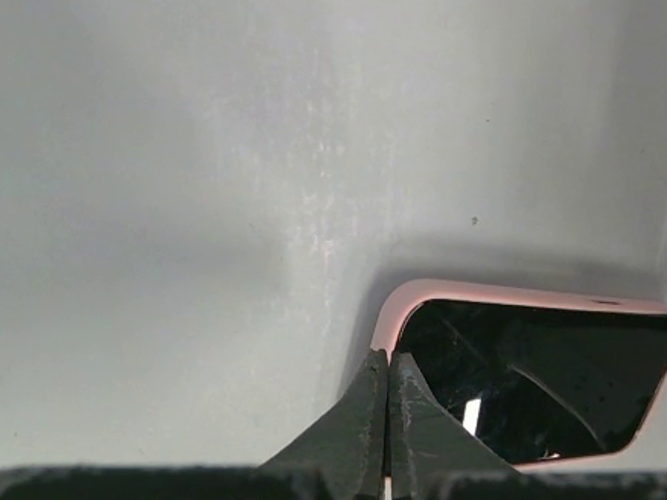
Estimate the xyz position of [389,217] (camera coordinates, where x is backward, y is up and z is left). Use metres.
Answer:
(-0.182, 0.010, -0.017)

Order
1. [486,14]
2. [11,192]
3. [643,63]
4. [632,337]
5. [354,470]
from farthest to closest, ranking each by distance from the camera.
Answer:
[632,337] > [643,63] > [486,14] > [11,192] > [354,470]

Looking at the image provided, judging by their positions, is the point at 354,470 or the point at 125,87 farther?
the point at 125,87

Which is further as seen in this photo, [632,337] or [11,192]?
[632,337]

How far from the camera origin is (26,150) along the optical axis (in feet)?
0.468

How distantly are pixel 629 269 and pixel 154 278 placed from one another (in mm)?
181

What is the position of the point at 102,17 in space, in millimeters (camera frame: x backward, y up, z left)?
(-140, 51, 50)

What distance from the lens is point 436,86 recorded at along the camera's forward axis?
174mm

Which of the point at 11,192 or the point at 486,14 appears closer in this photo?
the point at 11,192

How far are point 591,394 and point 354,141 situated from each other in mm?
144

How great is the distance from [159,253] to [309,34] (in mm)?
69

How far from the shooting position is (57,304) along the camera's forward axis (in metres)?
0.155

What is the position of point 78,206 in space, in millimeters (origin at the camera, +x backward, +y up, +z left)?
(-150, 10, 61)

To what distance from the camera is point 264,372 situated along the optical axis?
183mm

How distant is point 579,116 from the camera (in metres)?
0.197

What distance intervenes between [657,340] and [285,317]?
158 mm

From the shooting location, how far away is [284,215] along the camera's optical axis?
0.170 m

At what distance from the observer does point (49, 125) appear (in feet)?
0.468

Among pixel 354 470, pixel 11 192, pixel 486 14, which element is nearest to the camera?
pixel 354 470

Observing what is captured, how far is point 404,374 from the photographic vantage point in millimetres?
123

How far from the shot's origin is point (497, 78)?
181mm

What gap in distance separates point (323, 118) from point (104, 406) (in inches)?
3.92

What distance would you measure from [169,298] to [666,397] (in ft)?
0.776
